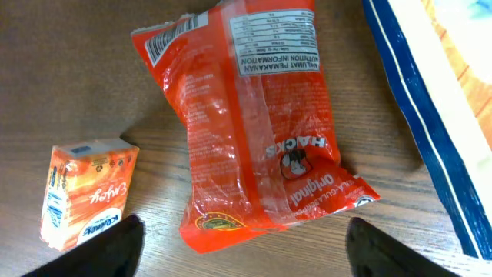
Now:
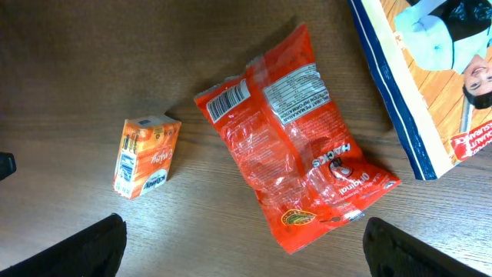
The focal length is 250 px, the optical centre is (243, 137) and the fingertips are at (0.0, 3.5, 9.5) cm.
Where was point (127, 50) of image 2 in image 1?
[78, 57]
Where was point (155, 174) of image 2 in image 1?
[101, 215]
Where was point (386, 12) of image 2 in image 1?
out of view
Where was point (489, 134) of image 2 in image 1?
out of view
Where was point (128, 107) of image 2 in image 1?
[79, 127]
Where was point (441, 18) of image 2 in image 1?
out of view
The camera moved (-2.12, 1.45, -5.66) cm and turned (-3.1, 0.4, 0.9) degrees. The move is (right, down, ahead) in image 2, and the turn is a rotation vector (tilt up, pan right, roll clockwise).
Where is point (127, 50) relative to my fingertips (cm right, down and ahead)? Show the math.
Match in image 1: (78, 57)
Lens distortion: small
With the camera's turn undone = (78, 57) rotated by (3.1, -0.4, -0.9) degrees = (71, 44)
Parallax in x = 71 - 127 = -56 px
Pixels from centre = 71 - 243 = -172 px
Depth = (focal length · move right - pixels from centre · move ahead) / parallax = (250 · (-2.12) - (-172) · (-5.66)) / (-56) = (-530 - 973.52) / (-56) = -1503.52 / (-56) = 26.8 cm
Right of the camera ≈ -12.6 cm
Down from the camera ≈ -9.4 cm
Offset = (right, down, depth) - fingertips = (-12.6, -9.4, 26.8) - (0.0, 3.5, 9.5) = (-12.6, -12.9, 17.3) cm
Between the fingers? no
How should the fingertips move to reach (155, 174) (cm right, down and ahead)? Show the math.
Match in image 1: (101, 215)
Lens distortion: small
With the camera's turn undone = (101, 215) rotated by (3.1, -0.4, -0.9) degrees = (102, 203)
Parallax in x = 102 - 155 = -53 px
Pixels from centre = 102 - 243 = -141 px
Depth = (focal length · move right - pixels from centre · move ahead) / parallax = (250 · (-2.12) - (-141) · (-5.66)) / (-53) = (-530 - 798.06) / (-53) = -1328.06 / (-53) = 25.1 cm
Right of the camera = (x - centre x) · depth / focal length = (155 - 243) · 25.1 / 250 = -8.8 cm
Down from the camera = (y - centre y) · depth / focal length = (174 - 137) · 25.1 / 250 = 3.7 cm
Offset = (right, down, depth) - fingertips = (-8.8, 3.7, 25.1) - (0.0, 3.5, 9.5) = (-8.8, 0.2, 15.6) cm
Between the fingers? no
